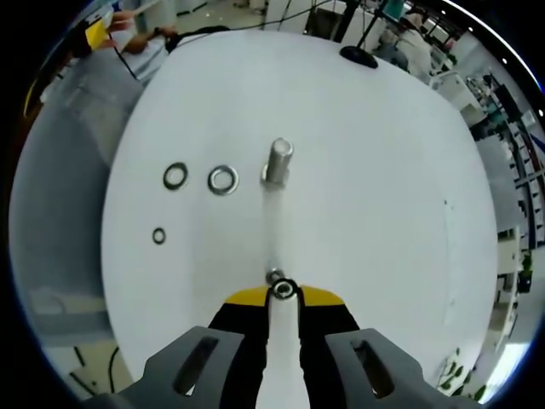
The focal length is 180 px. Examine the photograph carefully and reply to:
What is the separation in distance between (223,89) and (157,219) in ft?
0.698

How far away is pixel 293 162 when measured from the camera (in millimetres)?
214

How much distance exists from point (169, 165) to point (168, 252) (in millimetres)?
105

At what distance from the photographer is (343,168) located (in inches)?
8.79

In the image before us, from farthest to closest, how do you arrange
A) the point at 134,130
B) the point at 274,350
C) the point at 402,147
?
the point at 402,147 → the point at 134,130 → the point at 274,350

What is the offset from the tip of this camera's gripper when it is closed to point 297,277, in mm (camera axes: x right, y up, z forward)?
(16, -13, 58)

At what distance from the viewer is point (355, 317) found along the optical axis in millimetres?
181

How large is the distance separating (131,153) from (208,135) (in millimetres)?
123

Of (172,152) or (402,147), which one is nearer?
(172,152)

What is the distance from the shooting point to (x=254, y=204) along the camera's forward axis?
19.6 centimetres

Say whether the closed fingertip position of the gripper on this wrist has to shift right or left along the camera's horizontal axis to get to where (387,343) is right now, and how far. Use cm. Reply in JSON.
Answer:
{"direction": "right", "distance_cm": 3.9}

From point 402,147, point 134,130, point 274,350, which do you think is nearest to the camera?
point 274,350

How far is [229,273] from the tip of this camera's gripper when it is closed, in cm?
7.5

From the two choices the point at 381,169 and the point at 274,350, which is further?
the point at 381,169

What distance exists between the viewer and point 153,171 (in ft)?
0.611

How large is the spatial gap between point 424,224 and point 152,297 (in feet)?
1.329

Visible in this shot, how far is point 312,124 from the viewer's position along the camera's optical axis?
9.18 inches

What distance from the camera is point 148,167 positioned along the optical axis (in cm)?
18.6

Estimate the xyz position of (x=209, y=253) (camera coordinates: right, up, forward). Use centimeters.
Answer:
(-7.4, -4.8, 17.7)

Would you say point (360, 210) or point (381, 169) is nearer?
point (360, 210)

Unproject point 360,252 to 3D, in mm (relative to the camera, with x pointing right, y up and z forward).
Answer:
(100, -54, 200)

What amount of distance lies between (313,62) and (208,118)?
25.7cm

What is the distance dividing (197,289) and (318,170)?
7.75 inches

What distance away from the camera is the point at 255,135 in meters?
0.216

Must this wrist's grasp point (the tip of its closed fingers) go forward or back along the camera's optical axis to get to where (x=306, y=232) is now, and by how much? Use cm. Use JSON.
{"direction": "forward", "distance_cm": 7.1}

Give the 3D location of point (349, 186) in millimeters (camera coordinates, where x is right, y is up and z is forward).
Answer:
(91, 28, 218)

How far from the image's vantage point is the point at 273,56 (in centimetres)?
26.9
